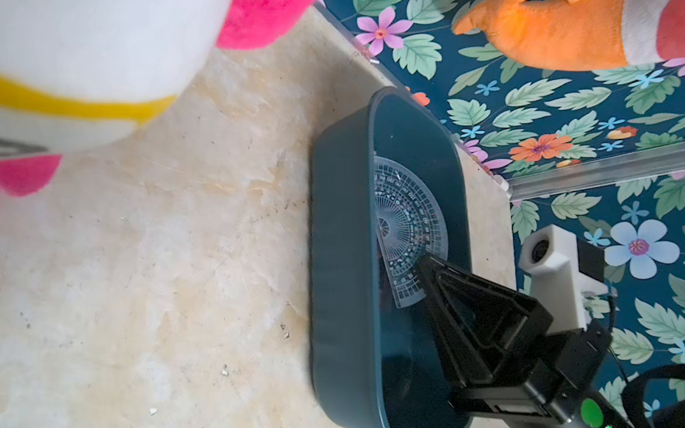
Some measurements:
i need the depth for point 455,239
Use inches. -> 15.2 in.
What's the camera depth reading for point 183,214 (inches)? -> 8.6 in.
depth of point 403,72
Use inches. -> 19.8 in.
From the camera's point of view, which is nearer: point 344,390 or point 580,162? -> Point 344,390.
What distance separates point 580,162 from point 455,239 (inches)? -> 19.0 in.
How far does point 211,310 lie from the point of view of this shot (inches)? -> 8.8 in.
Distance, point 183,214 to point 403,72 (inches)? -> 14.5 in.
How far is it from point 367,18 over to point 344,390 (inches)? -> 13.6 in.
